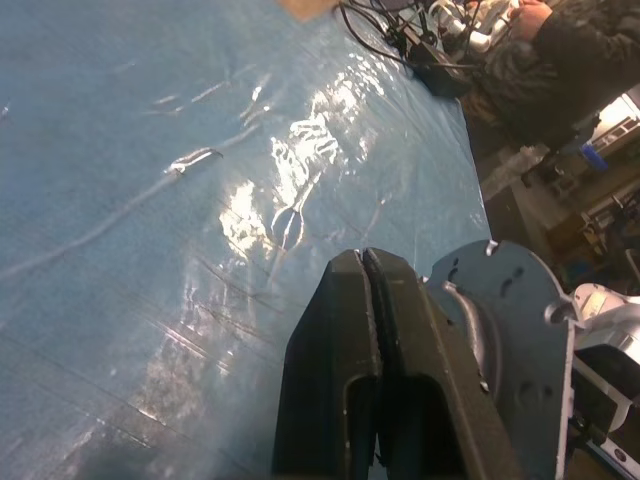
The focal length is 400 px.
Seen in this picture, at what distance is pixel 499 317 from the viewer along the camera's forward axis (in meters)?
0.119

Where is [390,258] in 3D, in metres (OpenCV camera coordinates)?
(0.016, 0.004, 0.088)

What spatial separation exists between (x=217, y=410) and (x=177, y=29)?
286 mm

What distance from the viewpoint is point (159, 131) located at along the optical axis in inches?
8.68

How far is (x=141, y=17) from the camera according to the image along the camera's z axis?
0.281 m

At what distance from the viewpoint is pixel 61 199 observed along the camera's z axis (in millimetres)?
159

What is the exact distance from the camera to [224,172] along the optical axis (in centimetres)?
23.4

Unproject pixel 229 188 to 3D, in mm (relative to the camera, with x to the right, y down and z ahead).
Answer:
(-51, -32, 229)

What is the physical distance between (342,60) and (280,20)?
100 mm

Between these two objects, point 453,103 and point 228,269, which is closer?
point 228,269

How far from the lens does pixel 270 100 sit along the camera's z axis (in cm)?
32.9

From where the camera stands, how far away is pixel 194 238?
7.48 inches

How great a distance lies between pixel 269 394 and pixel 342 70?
0.443 metres

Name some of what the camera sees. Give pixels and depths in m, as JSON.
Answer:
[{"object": "lid", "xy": [500, 319], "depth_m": 0.119}]

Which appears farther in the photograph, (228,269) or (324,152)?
(324,152)

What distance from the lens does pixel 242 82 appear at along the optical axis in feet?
1.045

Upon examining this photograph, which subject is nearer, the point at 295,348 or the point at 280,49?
the point at 295,348

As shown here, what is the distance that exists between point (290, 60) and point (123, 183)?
289 mm
